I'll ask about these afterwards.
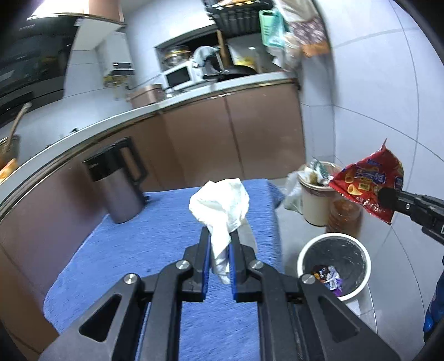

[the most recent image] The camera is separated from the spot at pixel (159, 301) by 5.2cm.
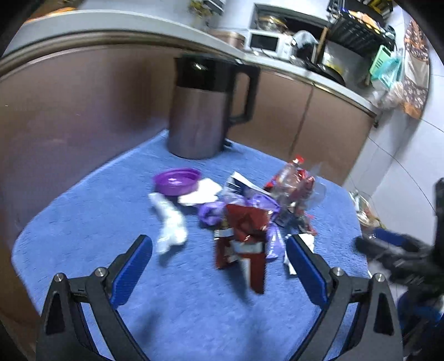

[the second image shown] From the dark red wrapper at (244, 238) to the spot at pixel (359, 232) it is 32.0cm.
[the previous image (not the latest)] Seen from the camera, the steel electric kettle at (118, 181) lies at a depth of 45.2cm.
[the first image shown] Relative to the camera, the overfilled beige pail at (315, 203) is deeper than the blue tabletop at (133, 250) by 37.2cm.
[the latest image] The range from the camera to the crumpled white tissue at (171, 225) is 20.6cm.
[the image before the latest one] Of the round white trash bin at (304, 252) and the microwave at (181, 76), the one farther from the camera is the microwave.
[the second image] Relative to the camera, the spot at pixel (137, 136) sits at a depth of 39.1cm.
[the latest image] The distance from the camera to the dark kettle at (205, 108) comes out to 32.8cm.
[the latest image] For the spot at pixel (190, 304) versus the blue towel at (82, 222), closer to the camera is the spot at pixel (190, 304).
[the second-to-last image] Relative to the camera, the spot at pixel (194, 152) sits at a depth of 116.0cm.
